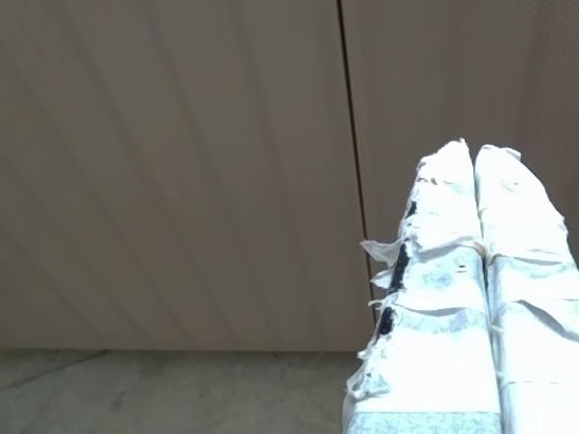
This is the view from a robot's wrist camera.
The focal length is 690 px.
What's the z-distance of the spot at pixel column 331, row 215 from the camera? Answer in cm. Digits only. 50.8
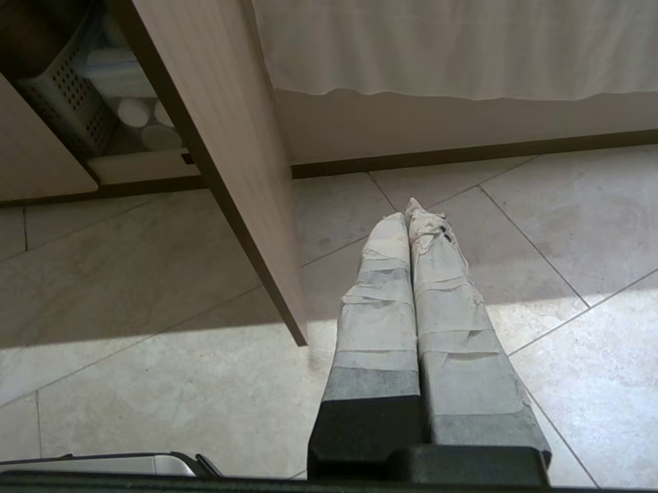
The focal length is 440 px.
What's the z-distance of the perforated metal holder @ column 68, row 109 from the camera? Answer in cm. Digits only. 93.4
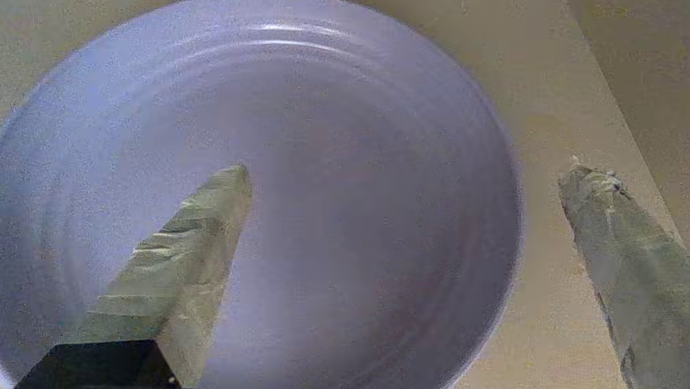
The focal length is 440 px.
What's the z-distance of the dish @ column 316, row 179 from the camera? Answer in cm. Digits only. 21.2
